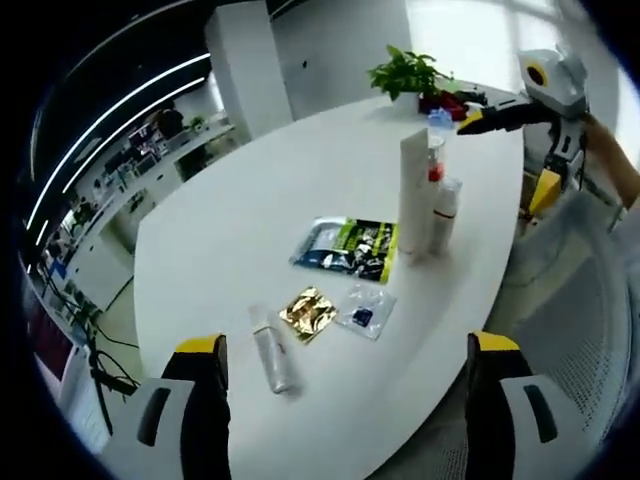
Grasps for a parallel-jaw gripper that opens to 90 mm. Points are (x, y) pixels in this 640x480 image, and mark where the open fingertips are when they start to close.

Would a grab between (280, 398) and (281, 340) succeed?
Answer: No

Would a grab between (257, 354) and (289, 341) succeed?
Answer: Yes

